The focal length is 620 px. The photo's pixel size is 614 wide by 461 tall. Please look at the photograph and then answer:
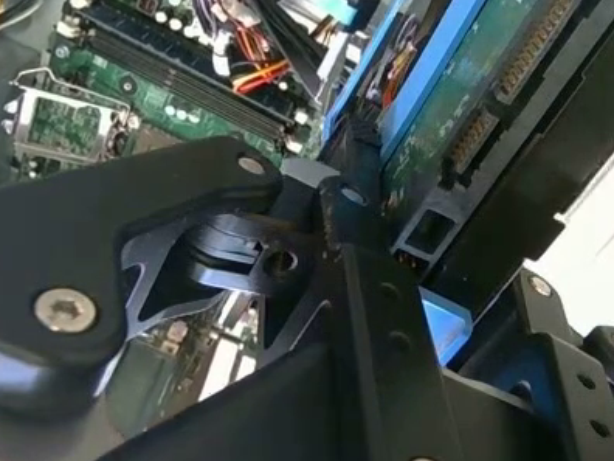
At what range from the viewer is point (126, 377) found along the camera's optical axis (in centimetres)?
44.1

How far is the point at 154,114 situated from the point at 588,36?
0.352 meters

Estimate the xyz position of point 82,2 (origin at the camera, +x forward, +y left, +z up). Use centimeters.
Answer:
(35.9, 12.7, 13.0)

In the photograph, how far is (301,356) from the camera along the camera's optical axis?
8.1cm

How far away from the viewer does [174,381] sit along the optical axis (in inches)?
18.17

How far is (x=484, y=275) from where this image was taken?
0.397 ft

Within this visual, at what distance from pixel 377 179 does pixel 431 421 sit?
0.078 m

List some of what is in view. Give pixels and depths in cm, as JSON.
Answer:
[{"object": "disk", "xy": [496, 65], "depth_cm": 10.6}]

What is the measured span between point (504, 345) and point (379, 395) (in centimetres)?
4.8

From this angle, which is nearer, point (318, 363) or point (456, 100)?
point (318, 363)

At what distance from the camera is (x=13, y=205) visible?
7.8 cm

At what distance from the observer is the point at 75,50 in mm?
394

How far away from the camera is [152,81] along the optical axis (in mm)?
396

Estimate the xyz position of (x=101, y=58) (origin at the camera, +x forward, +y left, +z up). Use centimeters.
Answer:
(39.6, 12.8, 10.8)

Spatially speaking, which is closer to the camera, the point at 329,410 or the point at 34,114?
the point at 329,410

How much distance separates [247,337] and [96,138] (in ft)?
0.638

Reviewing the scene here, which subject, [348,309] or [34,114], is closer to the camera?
[348,309]

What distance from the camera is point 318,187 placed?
120 millimetres
